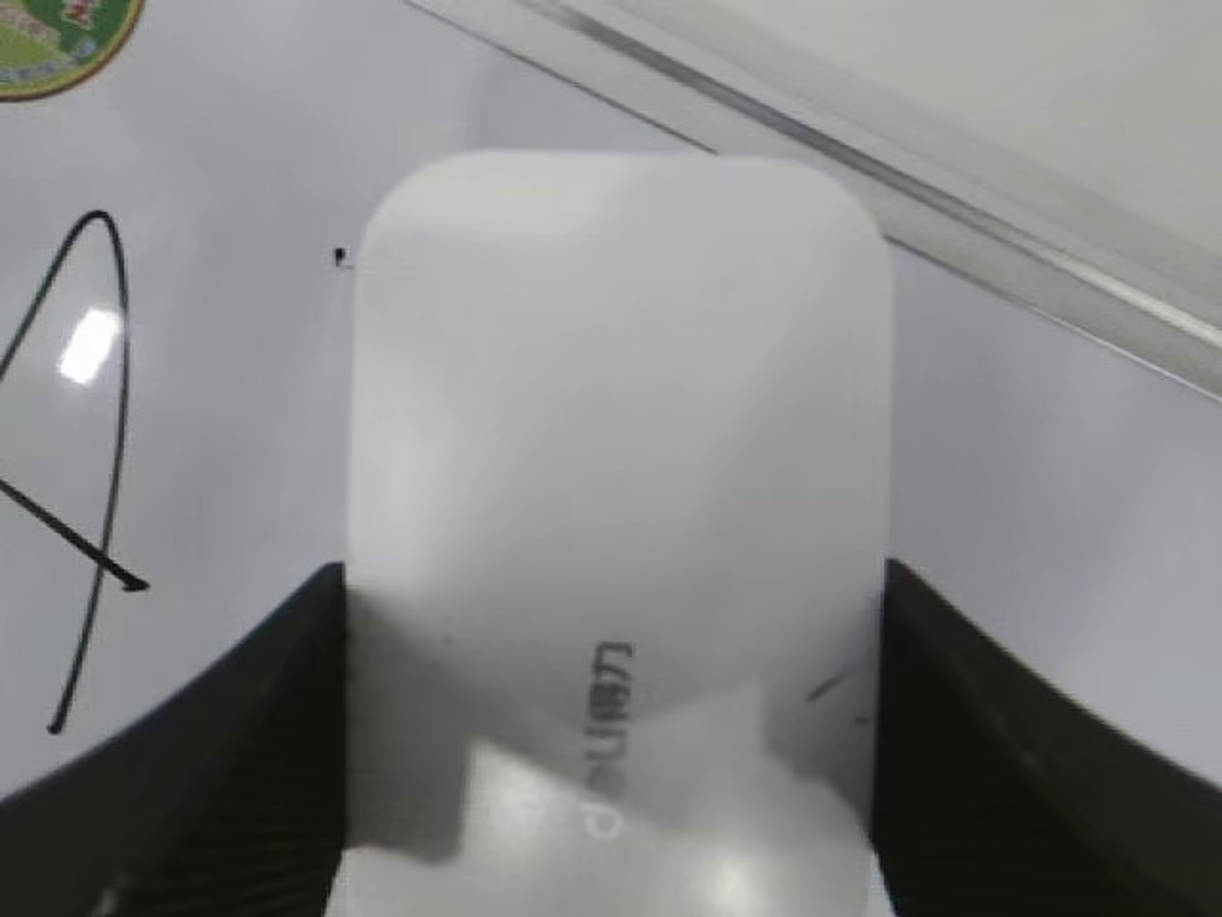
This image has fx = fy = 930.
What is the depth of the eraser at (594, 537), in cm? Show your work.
Real size ≈ 6.1 cm
Endpoints: (348, 529), (884, 547)
Size in pixels = sqrt((884 - 348)^2 + (547 - 529)^2) = 536 px
Distance from the camera = focal length * real size / size in pixels = 930 * 6.1 / 536 = 10.6 cm
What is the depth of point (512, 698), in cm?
10.6
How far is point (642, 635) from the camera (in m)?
0.106
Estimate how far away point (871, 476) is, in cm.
10.8
